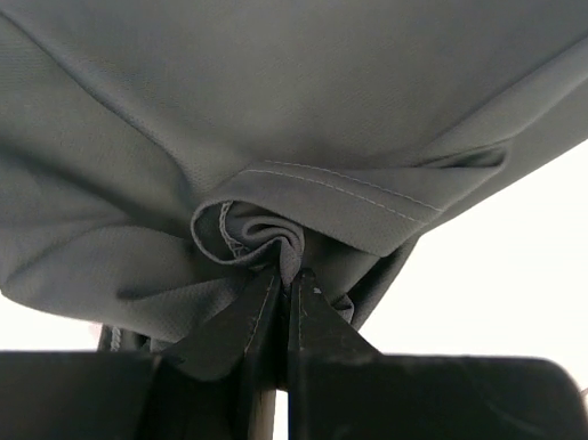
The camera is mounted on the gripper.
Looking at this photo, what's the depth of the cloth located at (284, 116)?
roughly 0.171 meters

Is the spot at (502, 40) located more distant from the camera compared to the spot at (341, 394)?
yep

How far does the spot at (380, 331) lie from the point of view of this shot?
roughly 0.248 meters

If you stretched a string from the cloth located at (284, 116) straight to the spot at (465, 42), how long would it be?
roughly 0.076 meters

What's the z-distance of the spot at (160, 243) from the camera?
roughly 0.169 meters

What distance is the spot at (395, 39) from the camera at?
roughly 0.169 meters

